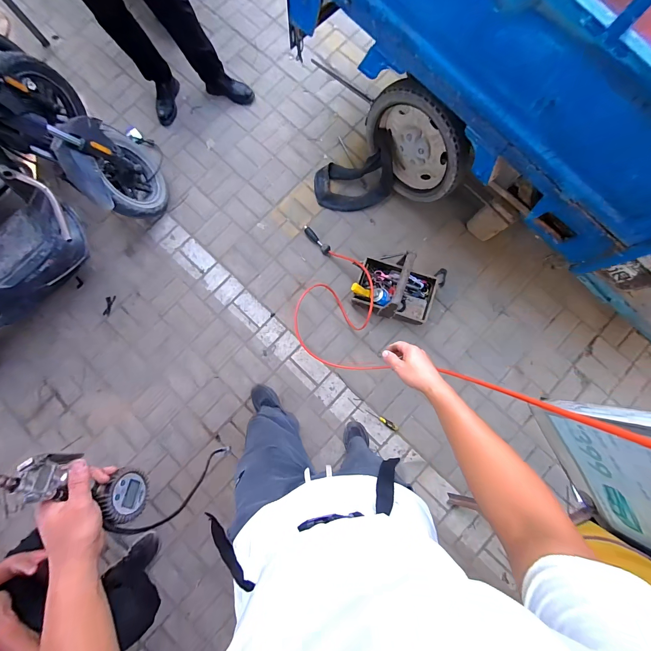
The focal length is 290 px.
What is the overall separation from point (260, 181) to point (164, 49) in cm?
83.8

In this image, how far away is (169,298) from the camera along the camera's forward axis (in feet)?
4.504

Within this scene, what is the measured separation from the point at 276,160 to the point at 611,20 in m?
1.247

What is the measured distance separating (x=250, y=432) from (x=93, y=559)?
43.8 cm

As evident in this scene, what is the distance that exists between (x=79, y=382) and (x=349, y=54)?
86.44 inches

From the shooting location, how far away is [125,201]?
4.039 feet

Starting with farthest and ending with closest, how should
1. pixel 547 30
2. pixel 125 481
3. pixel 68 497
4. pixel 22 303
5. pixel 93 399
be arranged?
pixel 93 399
pixel 22 303
pixel 547 30
pixel 125 481
pixel 68 497

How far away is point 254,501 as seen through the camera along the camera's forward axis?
58.2 centimetres

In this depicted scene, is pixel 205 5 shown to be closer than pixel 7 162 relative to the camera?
No

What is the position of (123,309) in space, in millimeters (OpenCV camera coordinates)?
(-955, -74, 1363)

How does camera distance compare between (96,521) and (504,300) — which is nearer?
(96,521)

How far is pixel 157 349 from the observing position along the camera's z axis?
1.351 meters

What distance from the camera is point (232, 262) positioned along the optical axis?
4.585ft

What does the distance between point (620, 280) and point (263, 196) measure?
5.090 ft

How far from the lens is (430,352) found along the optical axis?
4.451 feet

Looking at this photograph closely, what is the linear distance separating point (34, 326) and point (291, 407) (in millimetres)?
1233

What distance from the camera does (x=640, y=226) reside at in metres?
0.761

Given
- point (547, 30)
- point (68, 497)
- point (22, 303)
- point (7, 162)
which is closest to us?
point (68, 497)

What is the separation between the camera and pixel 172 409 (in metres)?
1.318

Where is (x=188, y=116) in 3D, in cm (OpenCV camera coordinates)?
(-71.6, -109.3, 150.6)

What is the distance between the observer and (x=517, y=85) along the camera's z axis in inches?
28.46

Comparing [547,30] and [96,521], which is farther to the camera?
[547,30]

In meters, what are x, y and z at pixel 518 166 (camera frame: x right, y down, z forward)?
(0.571, -0.468, 0.850)
